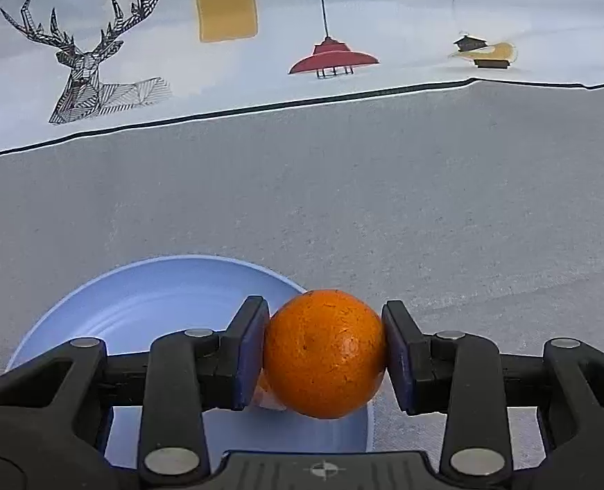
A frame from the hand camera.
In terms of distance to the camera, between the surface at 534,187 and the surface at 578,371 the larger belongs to the surface at 534,187.
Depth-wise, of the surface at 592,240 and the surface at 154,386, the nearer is the surface at 154,386.
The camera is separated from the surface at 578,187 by 326 millimeters.
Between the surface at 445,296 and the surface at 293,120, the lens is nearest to the surface at 445,296.
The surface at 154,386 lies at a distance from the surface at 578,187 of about 335 millimeters.
